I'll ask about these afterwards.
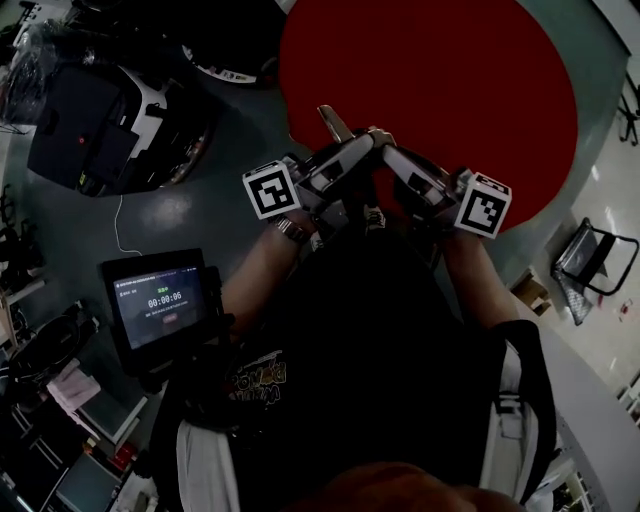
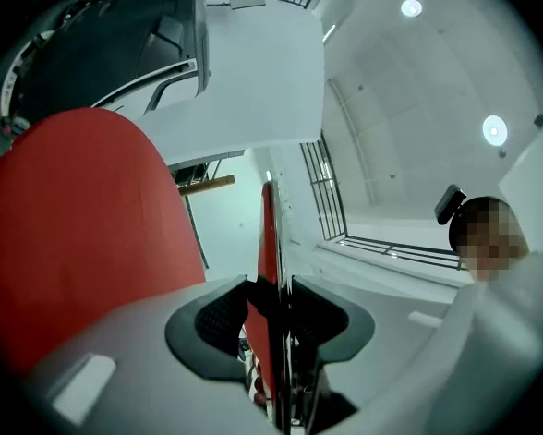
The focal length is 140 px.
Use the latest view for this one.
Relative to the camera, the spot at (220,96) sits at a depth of 0.894 m.
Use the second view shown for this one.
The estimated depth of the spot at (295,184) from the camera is 3.038 m.
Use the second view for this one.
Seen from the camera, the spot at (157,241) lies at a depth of 0.417 m.
